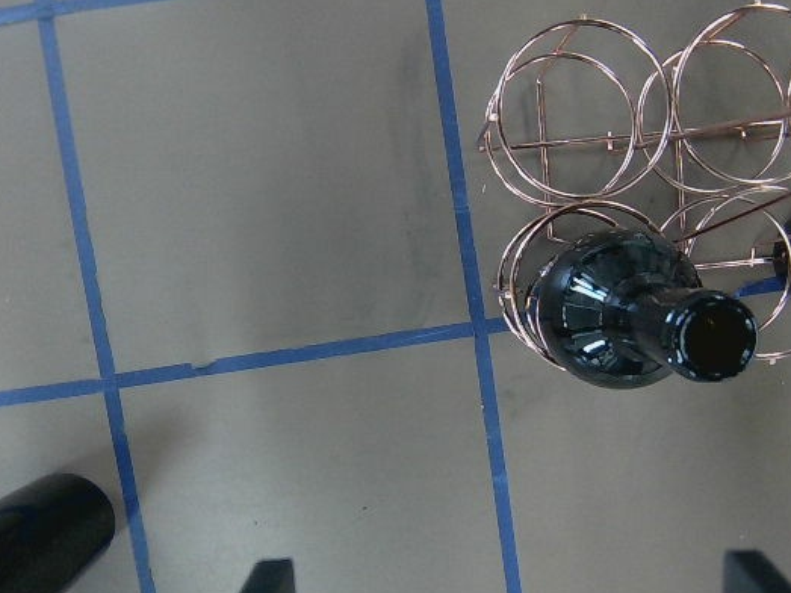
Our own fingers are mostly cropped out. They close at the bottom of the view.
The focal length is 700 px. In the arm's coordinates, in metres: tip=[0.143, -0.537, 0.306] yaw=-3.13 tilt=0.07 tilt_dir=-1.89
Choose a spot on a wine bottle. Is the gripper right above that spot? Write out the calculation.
Wine bottle: at (622, 312)
Spot straight below the gripper: (463, 386)
Error right in the image ~ 0.056 m
Error up in the image ~ 0.054 m
Image right, in the arm's axes = (cos(yaw), sin(yaw)) = (cos(-3.13), sin(-3.13)) = (-1.000, -0.012)
Image up, in the arm's axes = (-sin(yaw), cos(yaw)) = (0.012, -1.000)
Move = error right * image right + error up * image up = 0.056 * (-1.000, -0.012) + 0.054 * (0.012, -1.000) = (-0.055, -0.055) m
Target = tip + move = (0.143, -0.537) + (-0.055, -0.055) = (0.088, -0.592) m
Length of the move = sqrt((-0.055)**2 + (-0.055)**2) = 0.078 m
Lined up (within 0.02 m)? 0.078 >= 0.02, so no
